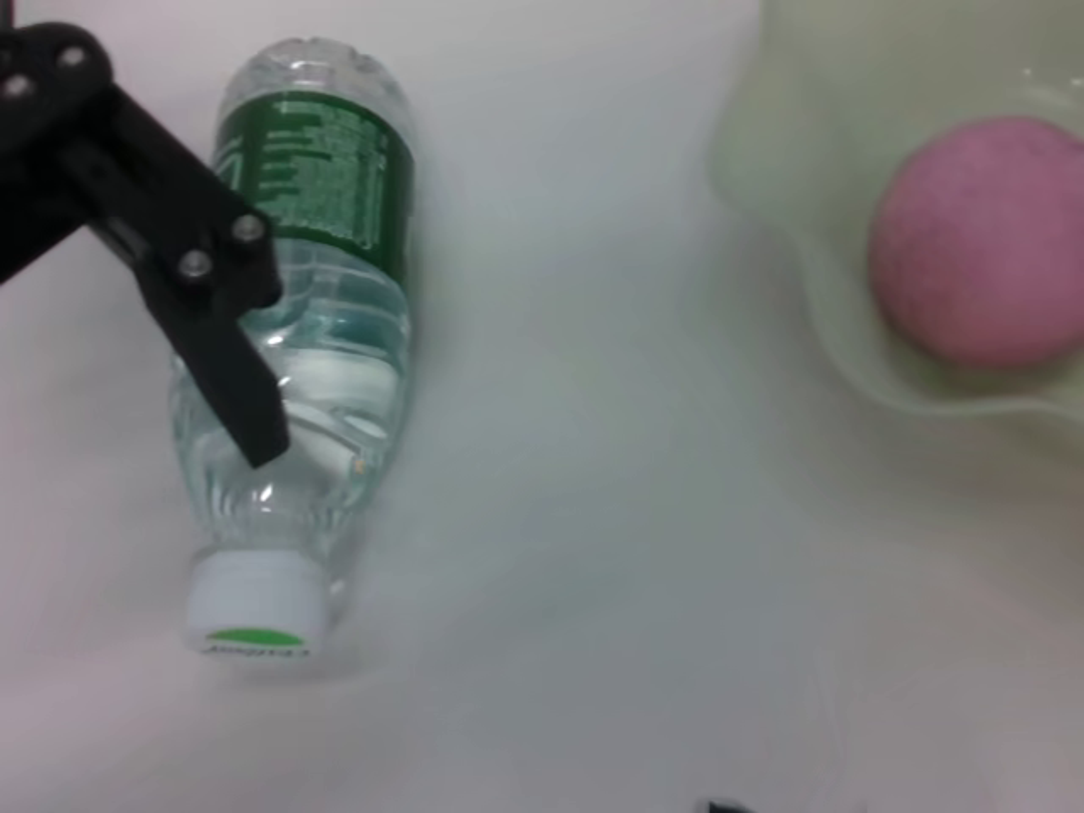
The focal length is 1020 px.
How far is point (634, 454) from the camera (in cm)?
28.3
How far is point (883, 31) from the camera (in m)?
0.31
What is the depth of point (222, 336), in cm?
17.7
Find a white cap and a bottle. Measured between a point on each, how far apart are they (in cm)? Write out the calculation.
White cap: pixel (256, 608), depth ≈ 22.4 cm
Bottle: pixel (314, 287), depth ≈ 25.4 cm
Gap in the image plane ≈ 7.4 cm
Depth gap = 25.4 - 22.4 = 3.0 cm
Total distance = √(gap in the image plane² + depth gap²) = √(7.4² + 3.0²) = 8.0 cm
